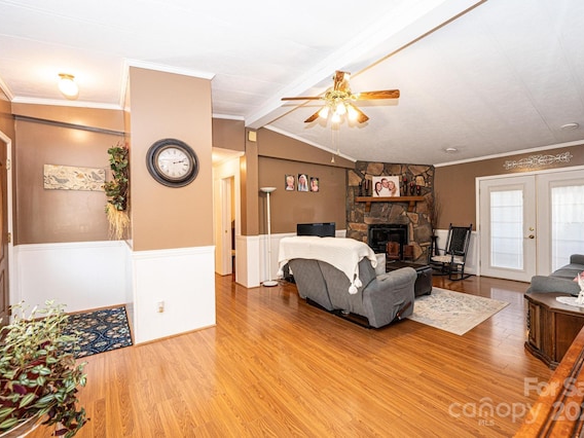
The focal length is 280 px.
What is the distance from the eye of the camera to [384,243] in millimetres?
6388

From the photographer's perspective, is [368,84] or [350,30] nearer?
[350,30]

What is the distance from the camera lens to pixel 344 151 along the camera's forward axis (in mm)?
6096

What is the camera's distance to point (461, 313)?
3578 millimetres

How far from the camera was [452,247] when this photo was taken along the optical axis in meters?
5.94

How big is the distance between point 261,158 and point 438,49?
336 centimetres

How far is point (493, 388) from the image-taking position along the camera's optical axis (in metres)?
2.06

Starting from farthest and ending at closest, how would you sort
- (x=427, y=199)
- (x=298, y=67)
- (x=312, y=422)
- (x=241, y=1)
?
(x=427, y=199)
(x=298, y=67)
(x=241, y=1)
(x=312, y=422)

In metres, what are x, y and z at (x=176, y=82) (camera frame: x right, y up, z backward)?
(-1.26, 1.49, -3.11)

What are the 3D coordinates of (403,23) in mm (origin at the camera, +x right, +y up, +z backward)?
(882, 1545, -2190)

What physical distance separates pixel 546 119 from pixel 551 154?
5.00 ft

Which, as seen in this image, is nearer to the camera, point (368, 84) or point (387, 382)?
point (387, 382)

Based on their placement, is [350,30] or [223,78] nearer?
[350,30]

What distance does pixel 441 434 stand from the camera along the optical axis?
64.5 inches

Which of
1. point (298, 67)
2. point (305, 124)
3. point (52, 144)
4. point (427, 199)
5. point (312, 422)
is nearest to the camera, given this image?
point (312, 422)

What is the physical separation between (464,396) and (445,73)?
3025 mm

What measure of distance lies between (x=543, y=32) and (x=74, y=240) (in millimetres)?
5653

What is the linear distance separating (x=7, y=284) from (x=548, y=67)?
630cm

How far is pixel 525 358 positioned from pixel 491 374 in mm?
531

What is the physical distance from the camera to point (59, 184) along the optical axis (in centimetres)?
387

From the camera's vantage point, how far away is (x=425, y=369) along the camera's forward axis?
2317mm

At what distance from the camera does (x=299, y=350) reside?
272cm

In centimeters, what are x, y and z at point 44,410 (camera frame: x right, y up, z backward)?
(-67, -52, -79)
